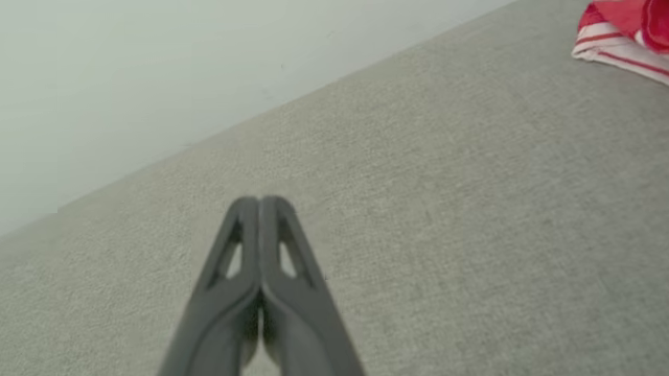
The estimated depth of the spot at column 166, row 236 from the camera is 35.5 centimetres.
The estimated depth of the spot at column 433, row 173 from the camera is 28.9 centimetres.
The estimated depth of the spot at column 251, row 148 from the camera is 41.6 centimetres.
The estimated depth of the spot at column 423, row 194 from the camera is 27.8 centimetres.
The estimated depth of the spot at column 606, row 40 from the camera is 31.3 centimetres.
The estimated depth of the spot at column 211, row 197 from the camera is 37.3 centimetres.
